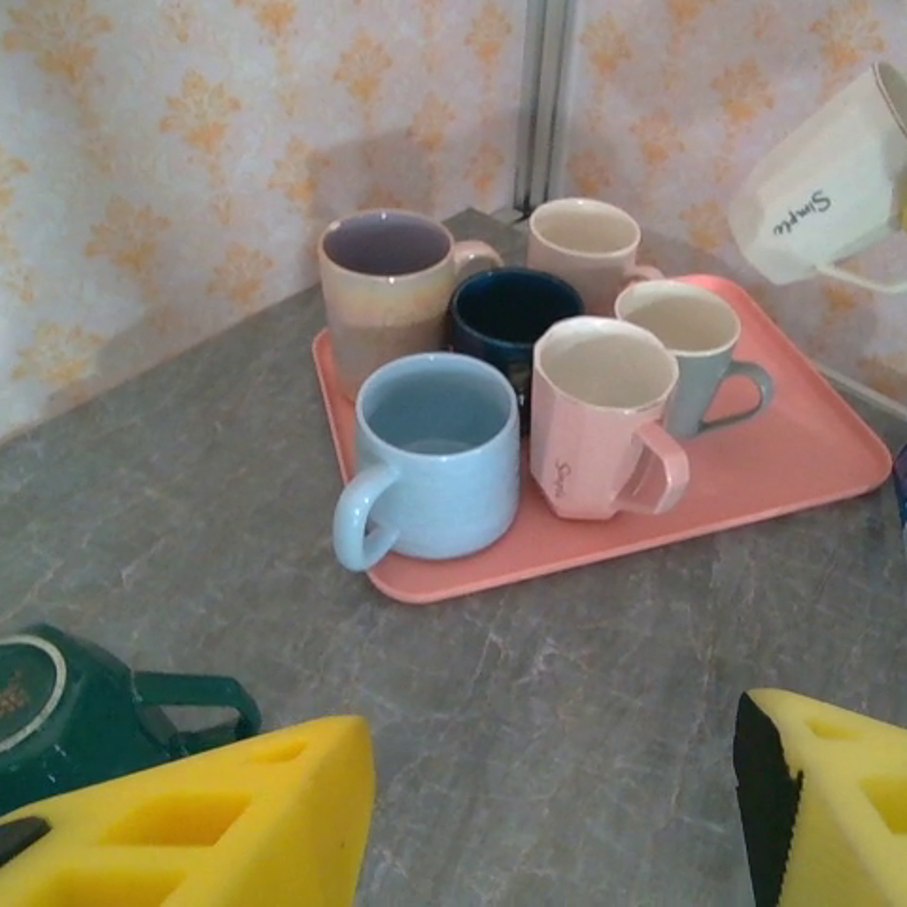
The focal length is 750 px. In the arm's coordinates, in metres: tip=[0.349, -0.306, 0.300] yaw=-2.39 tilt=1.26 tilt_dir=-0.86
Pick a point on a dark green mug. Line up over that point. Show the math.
Dark green mug: at (50, 717)
Spot straight below the gripper: below the picture
Error right in the picture ≈ -0.158 m
Error up in the picture ≈ 0.077 m
Picture right, in the arm's axes = (cos(yaw), sin(yaw)) = (cos(-2.39), sin(-2.39)) = (-0.731, -0.683)
Picture up, in the arm's axes = (-sin(yaw), cos(yaw)) = (0.683, -0.731)
Move = error right × picture right + error up × picture up = -0.158 × (-0.731, -0.683) + 0.077 × (0.683, -0.731) = (0.168, 0.052) m
New position = tip + move = (0.349, -0.306) + (0.168, 0.052) = (0.517, -0.254) m
Distance to move = √(0.168² + 0.052²) = 0.176 m
Lined up to begin with (within 0.02 m)? 0.176 ≥ 0.02, so no
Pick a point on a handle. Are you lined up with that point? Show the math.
Handle: at (359, 548)
Spot straight below the gripper: below the picture
Error right in the picture ≈ -0.078 m
Error up in the picture ≈ 0.207 m
Picture right, in the arm's axes = (cos(yaw), sin(yaw)) = (cos(-2.39), sin(-2.39)) = (-0.731, -0.683)
Picture up, in the arm's axes = (-sin(yaw), cos(yaw)) = (0.683, -0.731)
Move = error right × picture right + error up × picture up = -0.078 × (-0.731, -0.683) + 0.207 × (0.683, -0.731) = (0.198, -0.098) m
New position = tip + move = (0.349, -0.306) + (0.198, -0.098) = (0.547, -0.404) m
Distance to move = √(0.198² + (-0.098)²) = 0.221 m
Lined up (within 0.02 m)? 0.221 ≥ 0.02, so no
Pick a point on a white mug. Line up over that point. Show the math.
White mug: at (826, 197)
Spot straight below the gripper: below the picture
Error right in the picture ≈ 0.148 m
Error up in the picture ≈ 0.322 m
Picture right, in the arm's axes = (cos(yaw), sin(yaw)) = (cos(-2.39), sin(-2.39)) = (-0.731, -0.683)
Picture up, in the arm's axes = (-sin(yaw), cos(yaw)) = (0.683, -0.731)
Move = error right × picture right + error up × picture up = 0.148 × (-0.731, -0.683) + 0.322 × (0.683, -0.731) = (0.112, -0.336) m
New position = tip + move = (0.349, -0.306) + (0.112, -0.336) = (0.461, -0.642) m
Distance to move = √(0.112² + (-0.336)²) = 0.354 m
Lined up to begin with (within 0.02 m)? 0.354 ≥ 0.02, so no
